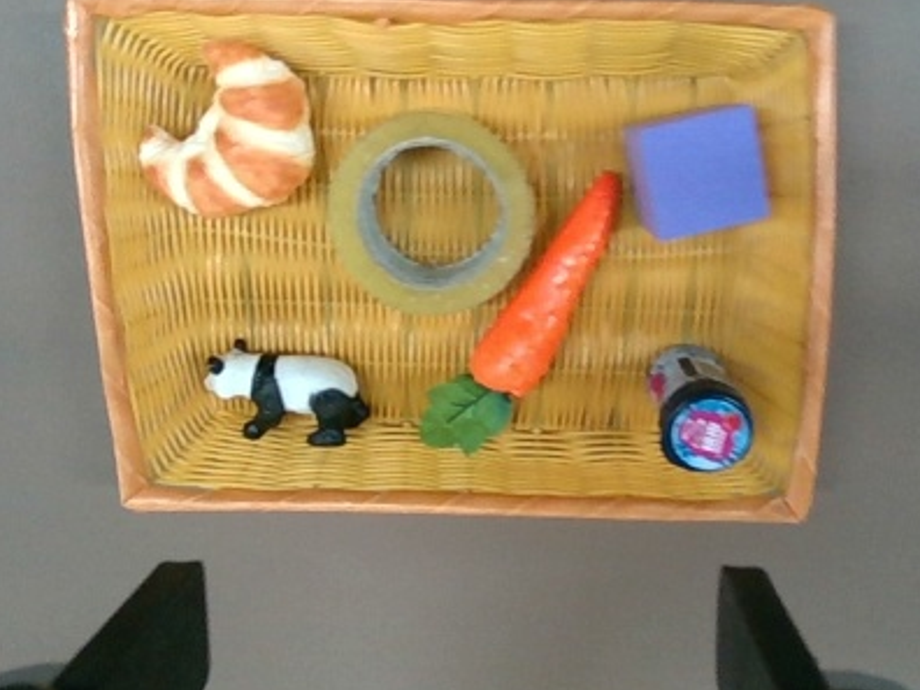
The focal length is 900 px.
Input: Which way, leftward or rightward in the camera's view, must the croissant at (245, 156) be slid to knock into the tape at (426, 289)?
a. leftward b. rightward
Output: b
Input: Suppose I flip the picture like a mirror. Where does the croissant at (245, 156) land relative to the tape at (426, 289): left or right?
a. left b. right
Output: b
